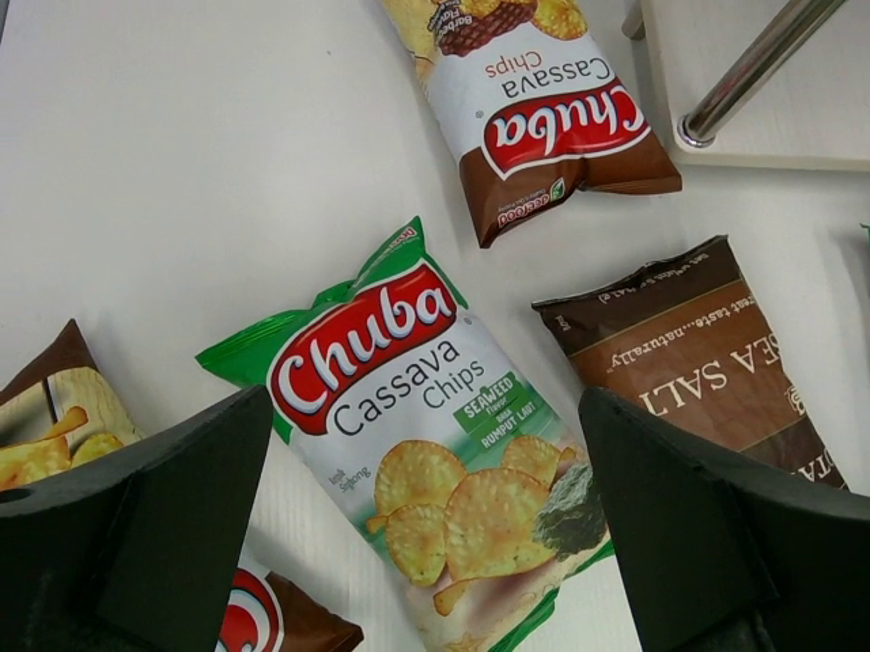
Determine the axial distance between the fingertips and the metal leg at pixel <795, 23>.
24.7 centimeters
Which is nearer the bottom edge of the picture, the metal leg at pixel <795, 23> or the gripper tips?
the gripper tips
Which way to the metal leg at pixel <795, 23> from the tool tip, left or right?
right
